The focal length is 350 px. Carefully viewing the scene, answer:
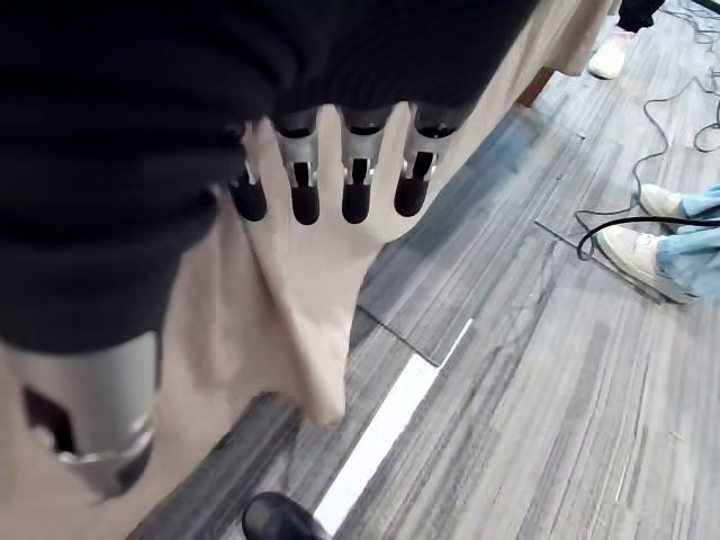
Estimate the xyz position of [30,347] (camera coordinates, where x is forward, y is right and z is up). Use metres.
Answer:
(0.060, -0.055, -0.010)

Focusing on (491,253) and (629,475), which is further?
(491,253)

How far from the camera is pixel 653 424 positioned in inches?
23.41

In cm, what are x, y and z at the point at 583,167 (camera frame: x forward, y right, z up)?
(96.7, 63.2, 33.5)

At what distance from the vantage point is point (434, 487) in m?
0.488

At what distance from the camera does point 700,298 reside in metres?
0.731

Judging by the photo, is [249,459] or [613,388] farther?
[613,388]

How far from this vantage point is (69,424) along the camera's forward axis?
7.2cm

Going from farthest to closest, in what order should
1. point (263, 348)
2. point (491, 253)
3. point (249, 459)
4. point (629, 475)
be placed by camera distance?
point (491, 253) > point (629, 475) > point (249, 459) > point (263, 348)

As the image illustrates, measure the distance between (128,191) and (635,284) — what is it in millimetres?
966

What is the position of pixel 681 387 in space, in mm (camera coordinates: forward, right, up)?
(647, 606, -181)

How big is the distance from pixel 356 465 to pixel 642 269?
73.5 centimetres

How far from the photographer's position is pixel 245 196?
16.2 centimetres

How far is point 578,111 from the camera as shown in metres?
1.126

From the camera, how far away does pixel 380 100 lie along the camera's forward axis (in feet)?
0.251

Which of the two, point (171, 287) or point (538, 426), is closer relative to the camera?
point (171, 287)

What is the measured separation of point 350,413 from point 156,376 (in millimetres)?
476

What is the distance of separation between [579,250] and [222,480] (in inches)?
32.60

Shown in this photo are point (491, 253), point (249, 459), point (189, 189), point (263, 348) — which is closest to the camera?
point (189, 189)

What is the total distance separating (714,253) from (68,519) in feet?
3.341

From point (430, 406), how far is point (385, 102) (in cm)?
53.2

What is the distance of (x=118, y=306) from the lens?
62 mm

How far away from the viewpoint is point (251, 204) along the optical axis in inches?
6.57
